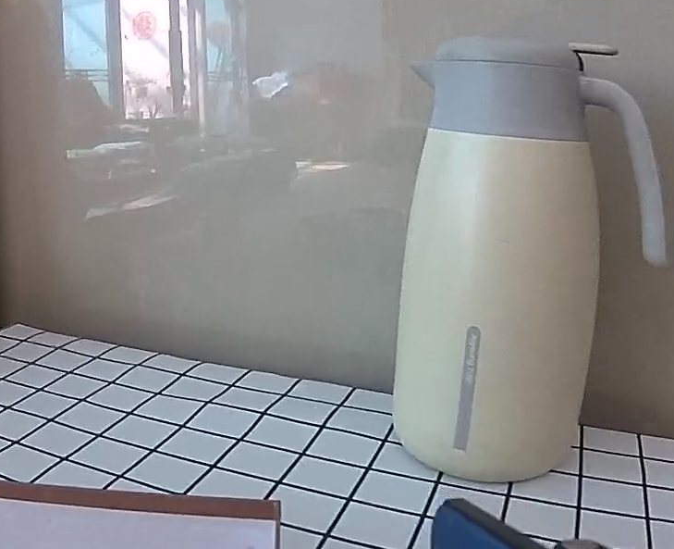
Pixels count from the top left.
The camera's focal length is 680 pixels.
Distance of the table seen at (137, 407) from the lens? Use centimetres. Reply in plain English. The z-distance from the camera to the table seen at (137, 407) is 51.3 cm.
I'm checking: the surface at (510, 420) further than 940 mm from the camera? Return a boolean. false
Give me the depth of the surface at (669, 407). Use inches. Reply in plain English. The camera sees the surface at (669, 407) at a depth of 20.0 in.
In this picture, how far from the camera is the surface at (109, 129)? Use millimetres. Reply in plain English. The surface at (109, 129) lies at roughly 632 mm from the camera.
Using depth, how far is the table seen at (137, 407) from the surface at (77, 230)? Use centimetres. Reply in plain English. As the crow flies, the table seen at (137, 407) to the surface at (77, 230) is 24.4 cm.
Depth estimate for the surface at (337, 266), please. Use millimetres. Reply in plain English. Seen from the camera, the surface at (337, 266) lies at a depth of 585 mm.
